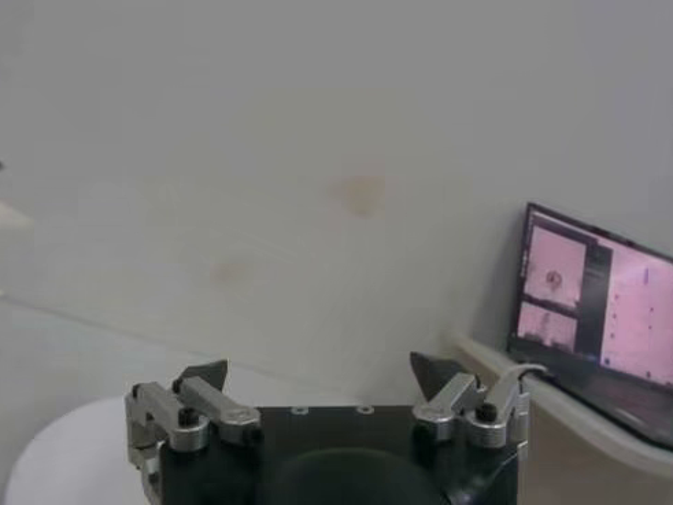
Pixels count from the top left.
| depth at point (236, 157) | 0.697 metres |
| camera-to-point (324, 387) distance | 0.772 metres |
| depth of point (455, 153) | 0.787 metres |
